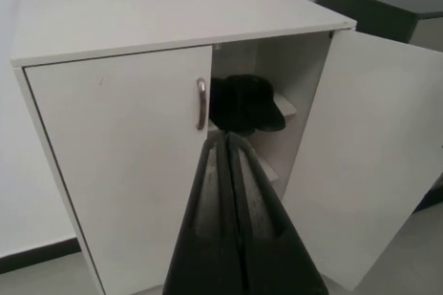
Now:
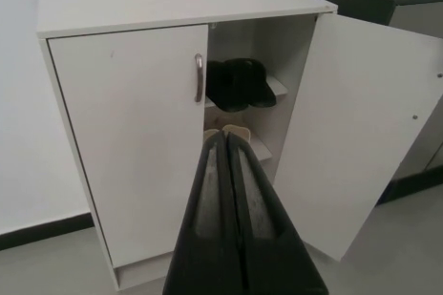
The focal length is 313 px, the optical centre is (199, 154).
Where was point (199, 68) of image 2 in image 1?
[201, 92]
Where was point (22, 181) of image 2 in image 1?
[8, 206]
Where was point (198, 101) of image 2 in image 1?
[200, 129]
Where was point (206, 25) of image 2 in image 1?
[210, 46]
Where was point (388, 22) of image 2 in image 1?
[409, 36]
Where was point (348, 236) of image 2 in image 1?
[361, 266]
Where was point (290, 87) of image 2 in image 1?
[300, 106]
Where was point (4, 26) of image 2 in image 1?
out of view
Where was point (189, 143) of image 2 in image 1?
[190, 173]
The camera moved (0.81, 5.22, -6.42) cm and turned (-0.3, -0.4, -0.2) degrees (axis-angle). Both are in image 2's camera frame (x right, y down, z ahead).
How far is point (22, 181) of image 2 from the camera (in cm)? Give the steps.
Same point in image 1: (8, 206)
Lens distortion: small
With the camera's turn undone = (8, 206) rotated by (0.3, 0.4, 0.2) degrees = (11, 203)
Parallax in y = 203 - 181 = 22 px
Pixels from centre = 203 - 154 = 49 px
Depth = (focal length * move down - pixels from centre * move ahead) / parallax = (313 * 5.22 - 49 * (-6.42)) / 22 = (1633.86 - (-314.58)) / 22 = 1948.44 / 22 = 88.6 cm
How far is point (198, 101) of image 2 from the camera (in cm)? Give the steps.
Same point in image 1: (200, 129)
Lens distortion: small
With the camera's turn undone = (200, 129) rotated by (0.3, 0.4, 0.2) degrees = (202, 127)
Parallax in y = 127 - 101 = 26 px
Pixels from centre = 127 - 154 = -27 px
Depth = (focal length * move down - pixels from centre * move ahead) / parallax = (313 * 5.22 - (-27) * (-6.42)) / 26 = (1633.86 - 173.34) / 26 = 1460.52 / 26 = 56.2 cm
